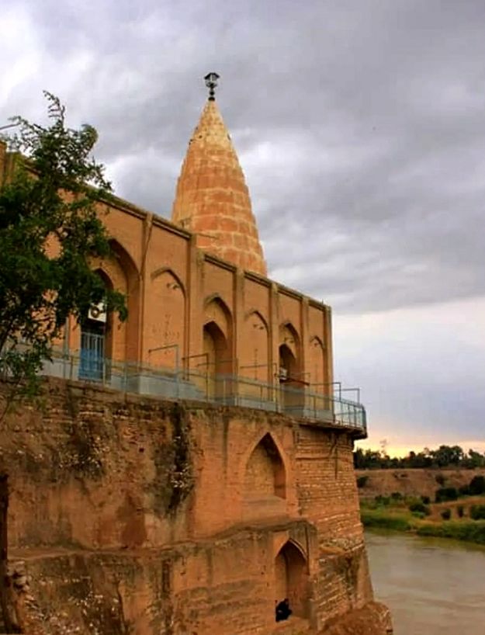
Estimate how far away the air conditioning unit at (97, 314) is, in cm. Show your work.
Endpoints: (103, 302), (103, 323)
Actual span: about 28.1 cm
Span in pixels = 323 - 302 = 21 px
Focal length: about 760 px
Distance from the camera = focal length * actual span / span in pixels = 760 * 28.1 / 21 = 1017.0 cm
